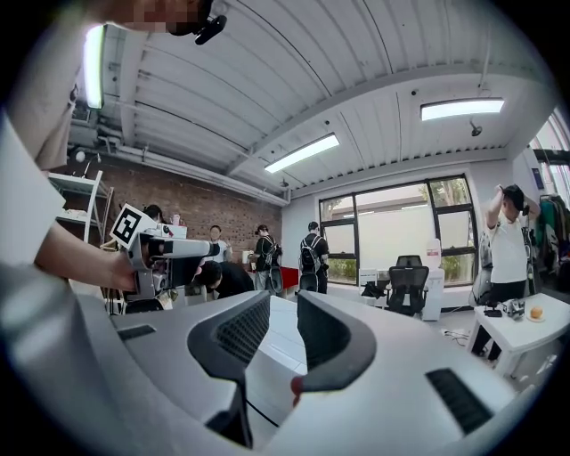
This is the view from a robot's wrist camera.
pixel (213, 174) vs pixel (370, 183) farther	pixel (370, 183)
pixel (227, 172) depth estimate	2.64 m
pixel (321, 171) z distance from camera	2.91 m
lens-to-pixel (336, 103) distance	1.13 m
